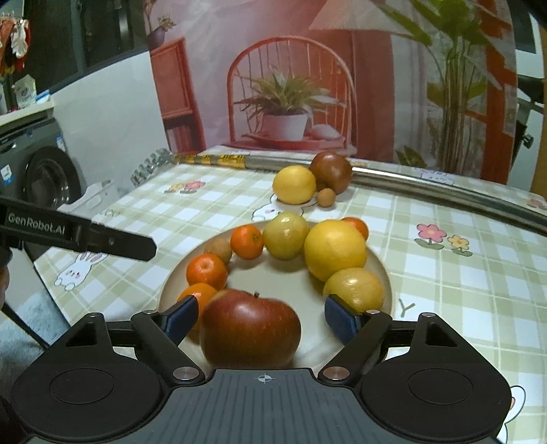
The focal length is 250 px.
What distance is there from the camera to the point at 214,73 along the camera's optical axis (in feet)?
2.359

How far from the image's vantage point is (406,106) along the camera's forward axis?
548mm

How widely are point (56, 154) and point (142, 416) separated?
5.241 ft

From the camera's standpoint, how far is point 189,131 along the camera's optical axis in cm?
89.8

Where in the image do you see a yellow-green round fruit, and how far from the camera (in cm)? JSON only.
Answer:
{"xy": [285, 236], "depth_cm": 24.6}

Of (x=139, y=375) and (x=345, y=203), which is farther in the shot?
(x=345, y=203)

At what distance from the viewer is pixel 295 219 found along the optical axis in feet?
0.824

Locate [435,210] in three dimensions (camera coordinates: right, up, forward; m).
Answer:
(0.254, 0.042, 0.311)

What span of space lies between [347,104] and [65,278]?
76.6 centimetres

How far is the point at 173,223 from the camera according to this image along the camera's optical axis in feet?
1.275

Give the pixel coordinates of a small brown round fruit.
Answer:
(219, 249)

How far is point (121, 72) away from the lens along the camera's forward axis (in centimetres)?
104.2

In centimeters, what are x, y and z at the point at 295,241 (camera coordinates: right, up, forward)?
(3.2, -0.2, 24.7)

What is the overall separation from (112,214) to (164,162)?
10.63 inches

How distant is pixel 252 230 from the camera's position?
0.893 ft

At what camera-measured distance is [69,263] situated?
1.086ft

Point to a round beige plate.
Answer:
(384, 273)

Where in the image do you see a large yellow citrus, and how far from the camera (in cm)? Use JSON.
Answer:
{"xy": [335, 249], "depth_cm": 20.2}

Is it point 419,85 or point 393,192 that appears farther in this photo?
point 419,85

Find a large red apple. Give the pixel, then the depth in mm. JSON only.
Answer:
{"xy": [251, 329], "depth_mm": 112}

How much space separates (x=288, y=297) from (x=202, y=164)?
0.459 m

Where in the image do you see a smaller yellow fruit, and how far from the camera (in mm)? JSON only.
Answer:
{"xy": [356, 289], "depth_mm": 165}
